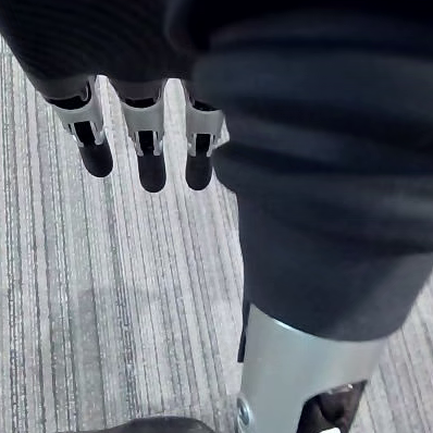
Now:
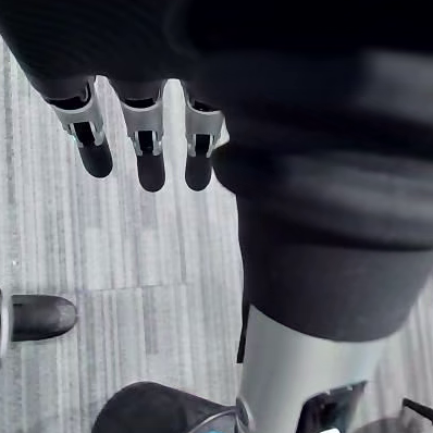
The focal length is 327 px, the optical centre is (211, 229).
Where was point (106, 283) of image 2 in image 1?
hidden
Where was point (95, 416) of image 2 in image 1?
out of view
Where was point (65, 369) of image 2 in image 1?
out of view
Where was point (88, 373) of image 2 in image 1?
out of view
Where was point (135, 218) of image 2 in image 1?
hidden
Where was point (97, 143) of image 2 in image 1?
on the gripper
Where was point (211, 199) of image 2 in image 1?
hidden
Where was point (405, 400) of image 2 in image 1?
out of view
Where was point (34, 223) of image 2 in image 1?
[155, 315]
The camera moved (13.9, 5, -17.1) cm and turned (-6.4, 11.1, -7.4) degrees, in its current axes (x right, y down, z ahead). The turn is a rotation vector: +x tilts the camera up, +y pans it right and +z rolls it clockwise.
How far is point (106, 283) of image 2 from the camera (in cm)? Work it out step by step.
In image 1: hidden, so can't triangulate
Depth by eye: about 54.8 cm
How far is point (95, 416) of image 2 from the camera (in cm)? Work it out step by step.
In image 1: out of view, so can't triangulate
Depth by eye: about 51.8 cm
